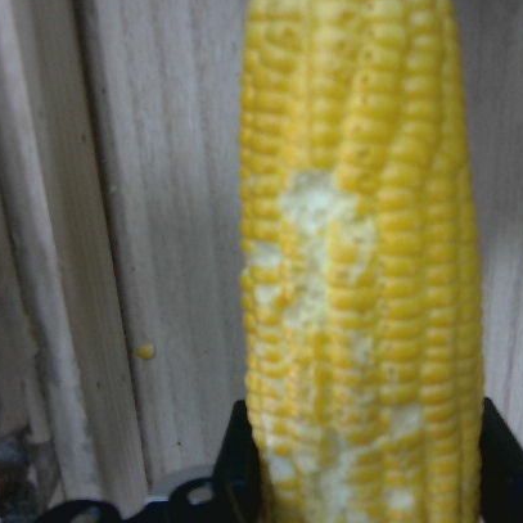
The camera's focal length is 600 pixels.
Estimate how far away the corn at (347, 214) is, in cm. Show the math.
True size ~ 4.3 cm
Opposite edges: (243, 217), (473, 212)
Size in pixels = sqrt((473 - 243)**2 + (217 - 212)**2) = 230 px
Distance from the camera = focal length * true size / size in pixels = 600 * 4.3 / 230 = 11.2 cm
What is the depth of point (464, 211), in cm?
11.1
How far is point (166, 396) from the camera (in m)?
0.188
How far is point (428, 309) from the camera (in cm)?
10.9
